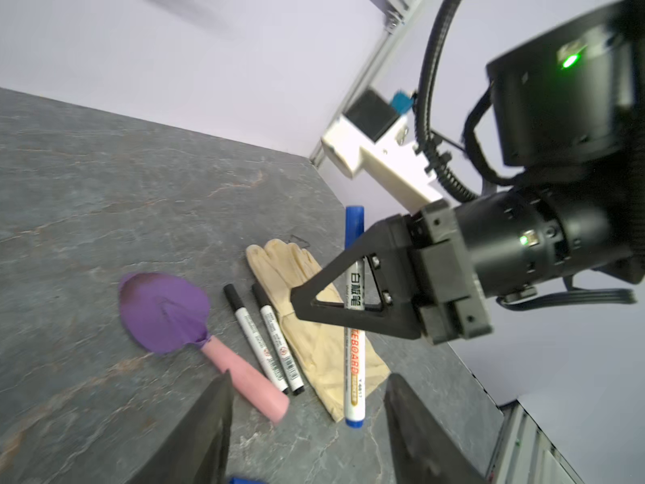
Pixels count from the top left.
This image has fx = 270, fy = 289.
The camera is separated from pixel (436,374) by 47.5 centimeters.
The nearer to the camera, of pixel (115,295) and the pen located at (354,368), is the pen located at (354,368).
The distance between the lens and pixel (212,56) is 48.2 centimeters.
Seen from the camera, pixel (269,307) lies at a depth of 34.5 centimeters.
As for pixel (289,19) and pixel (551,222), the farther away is pixel (289,19).
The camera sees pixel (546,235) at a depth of 15.1 centimeters.
